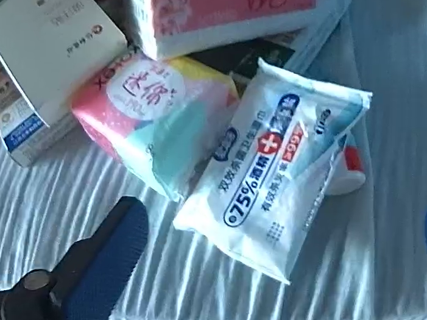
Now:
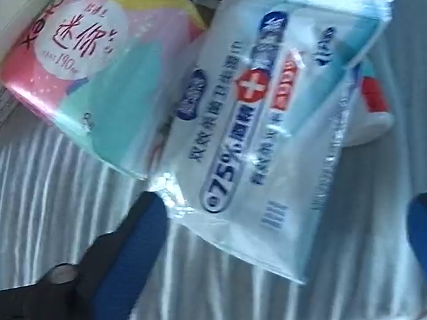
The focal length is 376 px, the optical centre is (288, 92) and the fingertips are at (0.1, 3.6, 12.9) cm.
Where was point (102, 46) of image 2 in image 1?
[164, 99]
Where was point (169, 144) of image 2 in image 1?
[203, 177]
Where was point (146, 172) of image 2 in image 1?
[183, 195]
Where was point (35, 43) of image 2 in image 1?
[107, 86]
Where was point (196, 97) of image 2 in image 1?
[228, 146]
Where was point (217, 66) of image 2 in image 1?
[245, 126]
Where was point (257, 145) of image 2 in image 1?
[268, 184]
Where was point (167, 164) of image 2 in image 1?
[200, 191]
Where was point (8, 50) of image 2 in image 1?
[80, 86]
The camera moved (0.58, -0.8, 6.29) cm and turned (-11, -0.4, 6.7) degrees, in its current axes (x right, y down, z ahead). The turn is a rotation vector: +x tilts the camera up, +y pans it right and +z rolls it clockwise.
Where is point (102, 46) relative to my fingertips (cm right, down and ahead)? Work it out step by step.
Match in image 1: (164, 99)
Lens distortion: too large to triangulate
Estimated depth ~ 13.6 cm
Right of the camera ~ -7.4 cm
Down from the camera ~ -1.8 cm
Offset = (right, down, depth) - fingertips = (-7.4, -1.8, 13.6) - (0.1, 3.6, 12.9) = (-7.5, -5.4, 0.7) cm
Between the fingers? no
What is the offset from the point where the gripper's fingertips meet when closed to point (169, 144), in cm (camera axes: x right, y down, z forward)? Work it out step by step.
Match in image 1: (203, 177)
Lens distortion: small
Corrected for the turn = (203, 177) rotated by (11, 0.4, -6.7) degrees = (214, 112)
Parallax in x = 214 - 169 = 45 px
Pixels from centre = 214 - 288 = -74 px
Depth = (focal length * move right - pixels from centre * move ahead) / parallax = (376 * 0.58 - (-74) * 6.29) / 45 = (218.08 - (-465.46)) / 45 = 683.54 / 45 = 15.2 cm
Right of the camera ~ -5.0 cm
Down from the camera ~ 2.2 cm
Offset = (right, down, depth) - fingertips = (-5.0, 2.2, 15.2) - (0.1, 3.6, 12.9) = (-5.1, -1.4, 2.3) cm
Between the fingers? no
